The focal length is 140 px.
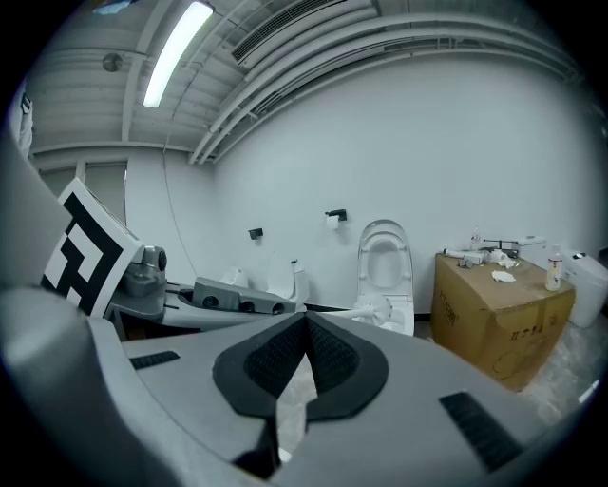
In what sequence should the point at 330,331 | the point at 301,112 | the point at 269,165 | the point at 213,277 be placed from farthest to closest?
the point at 213,277 → the point at 269,165 → the point at 301,112 → the point at 330,331

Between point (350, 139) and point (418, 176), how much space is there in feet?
2.234

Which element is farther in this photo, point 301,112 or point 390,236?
point 301,112

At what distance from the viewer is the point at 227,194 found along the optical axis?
7.282 feet

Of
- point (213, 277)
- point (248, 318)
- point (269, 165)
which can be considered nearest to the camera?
point (248, 318)

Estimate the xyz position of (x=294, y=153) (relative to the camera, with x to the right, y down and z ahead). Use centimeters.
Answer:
(-12.1, -98.3, 143.5)

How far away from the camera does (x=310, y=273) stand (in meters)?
1.596

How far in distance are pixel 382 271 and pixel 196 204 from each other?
2.911 metres

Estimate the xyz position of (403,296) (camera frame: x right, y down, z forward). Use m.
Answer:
(0.652, 0.360, 0.820)

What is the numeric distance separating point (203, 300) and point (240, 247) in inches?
92.39

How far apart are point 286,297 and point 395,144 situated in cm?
164.1

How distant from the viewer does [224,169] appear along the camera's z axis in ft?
7.115

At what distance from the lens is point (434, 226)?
2.953 feet

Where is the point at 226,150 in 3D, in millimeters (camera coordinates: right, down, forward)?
(-1341, -1552, 2002)

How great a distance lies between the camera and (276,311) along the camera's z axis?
12.8 cm

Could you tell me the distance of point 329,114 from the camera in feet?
3.802

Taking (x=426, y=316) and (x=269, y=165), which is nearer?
(x=426, y=316)

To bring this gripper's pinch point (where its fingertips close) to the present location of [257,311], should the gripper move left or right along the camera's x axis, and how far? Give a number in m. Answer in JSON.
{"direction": "left", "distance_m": 0.035}

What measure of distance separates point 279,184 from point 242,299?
169.2 centimetres

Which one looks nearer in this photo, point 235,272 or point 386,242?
point 386,242

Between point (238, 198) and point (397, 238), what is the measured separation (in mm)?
2145

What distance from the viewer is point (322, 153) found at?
1.282 metres

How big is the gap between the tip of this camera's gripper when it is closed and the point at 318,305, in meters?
1.669

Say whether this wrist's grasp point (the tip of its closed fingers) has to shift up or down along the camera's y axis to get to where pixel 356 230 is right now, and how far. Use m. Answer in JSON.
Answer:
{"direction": "up", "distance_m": 0.160}

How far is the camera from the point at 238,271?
1903 millimetres

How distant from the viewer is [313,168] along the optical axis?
1.358 m

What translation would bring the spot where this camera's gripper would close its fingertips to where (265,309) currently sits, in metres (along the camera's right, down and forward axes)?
(-0.029, 0.007, 0.012)
